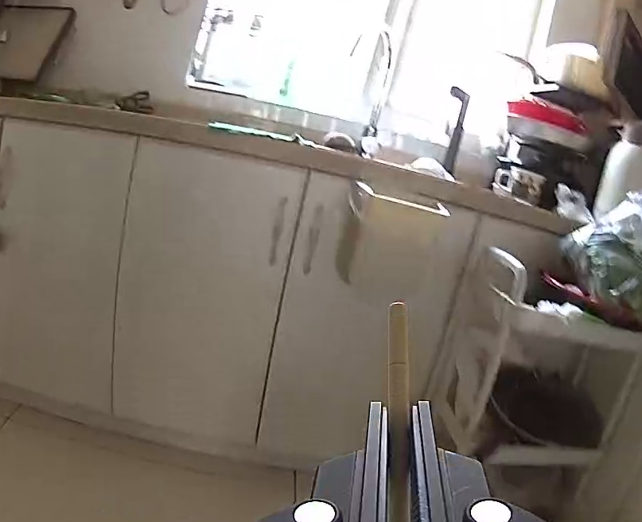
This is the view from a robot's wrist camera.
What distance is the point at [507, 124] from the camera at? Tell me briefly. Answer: About 1.30 m from the camera.
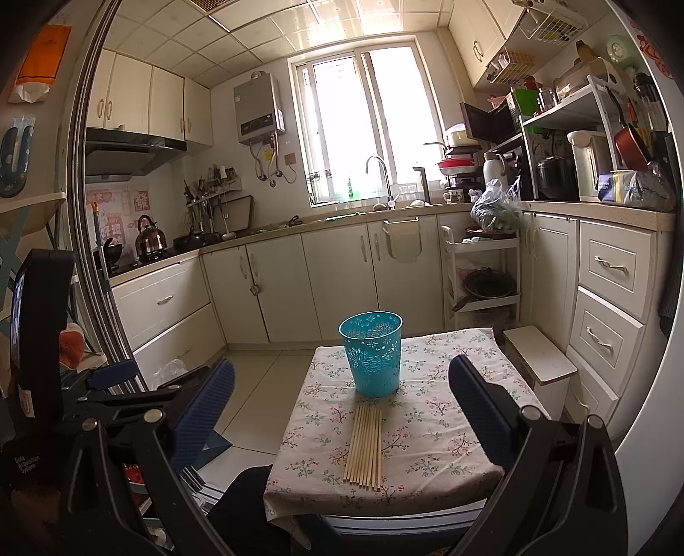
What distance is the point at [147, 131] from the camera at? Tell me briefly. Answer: About 1.11 m from the camera.
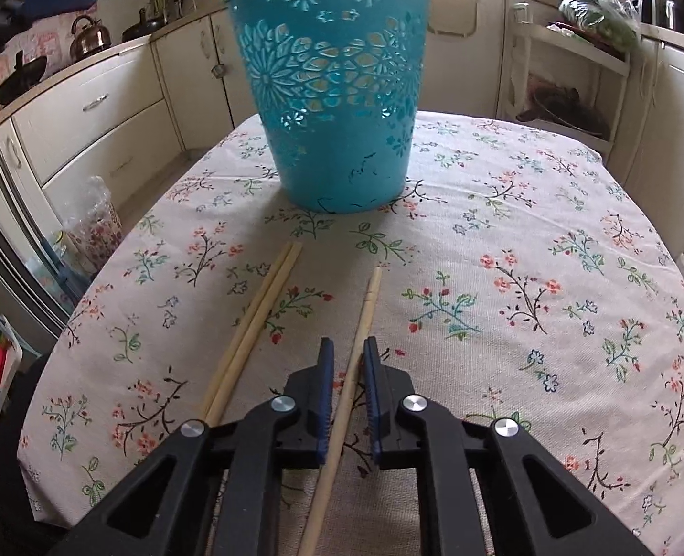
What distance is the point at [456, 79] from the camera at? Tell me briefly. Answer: About 0.79 m from the camera.
